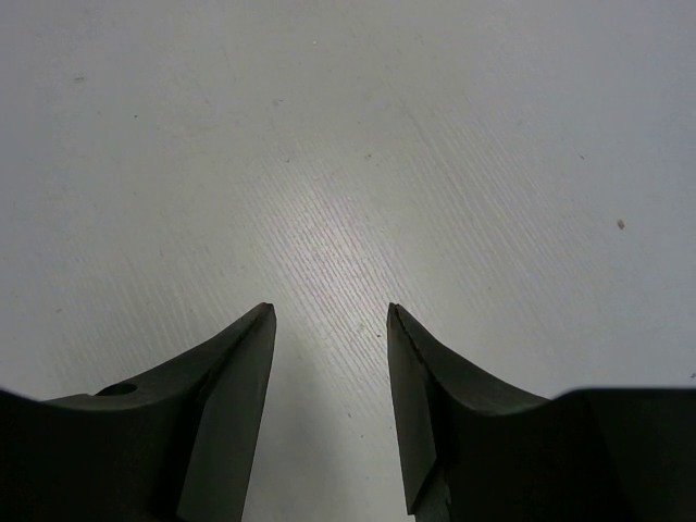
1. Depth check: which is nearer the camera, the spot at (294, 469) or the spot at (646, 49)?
The spot at (294, 469).
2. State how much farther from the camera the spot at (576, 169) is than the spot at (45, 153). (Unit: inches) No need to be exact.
Roughly 2 in.
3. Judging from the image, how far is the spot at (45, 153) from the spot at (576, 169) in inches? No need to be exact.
Roughly 14 in.
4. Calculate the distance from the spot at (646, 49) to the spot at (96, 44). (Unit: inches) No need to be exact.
Roughly 16 in.
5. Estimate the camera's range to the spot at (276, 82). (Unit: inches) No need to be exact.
Roughly 11 in.
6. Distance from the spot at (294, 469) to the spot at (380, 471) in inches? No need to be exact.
Roughly 2 in.
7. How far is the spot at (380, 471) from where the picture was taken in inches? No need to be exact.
Roughly 10 in.
